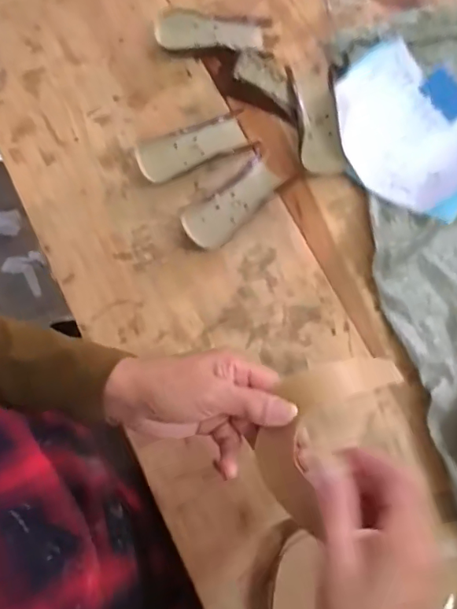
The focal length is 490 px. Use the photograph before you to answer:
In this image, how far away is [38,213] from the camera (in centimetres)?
48.5

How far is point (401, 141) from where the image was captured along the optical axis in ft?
1.617

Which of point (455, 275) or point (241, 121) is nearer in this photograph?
point (455, 275)

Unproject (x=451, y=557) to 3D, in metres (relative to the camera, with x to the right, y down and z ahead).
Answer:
(0.186, 0.211, 0.400)

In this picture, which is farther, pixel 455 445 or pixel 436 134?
pixel 436 134

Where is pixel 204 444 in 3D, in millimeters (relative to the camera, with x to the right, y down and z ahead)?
(-22, 128, 437)

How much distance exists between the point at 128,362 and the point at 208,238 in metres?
0.178

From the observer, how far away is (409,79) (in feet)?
1.693

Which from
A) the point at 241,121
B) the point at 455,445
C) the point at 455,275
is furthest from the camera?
the point at 241,121

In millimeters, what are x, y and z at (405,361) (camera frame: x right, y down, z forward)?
(165, 53, 455)

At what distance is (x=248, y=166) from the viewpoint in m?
0.494

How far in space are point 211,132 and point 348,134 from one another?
0.442 ft

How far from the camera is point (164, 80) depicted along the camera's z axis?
20.69 inches

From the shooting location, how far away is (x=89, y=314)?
0.465 meters

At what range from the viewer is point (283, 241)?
0.483 metres

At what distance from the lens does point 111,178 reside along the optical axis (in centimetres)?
49.7

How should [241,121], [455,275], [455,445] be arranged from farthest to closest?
[241,121] → [455,275] → [455,445]

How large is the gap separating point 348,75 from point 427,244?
18.7 centimetres

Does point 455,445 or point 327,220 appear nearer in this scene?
point 455,445

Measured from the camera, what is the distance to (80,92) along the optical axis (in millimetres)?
518

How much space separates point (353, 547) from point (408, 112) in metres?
0.423

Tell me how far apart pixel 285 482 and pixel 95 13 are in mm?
527

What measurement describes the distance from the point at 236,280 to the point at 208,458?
0.554 ft
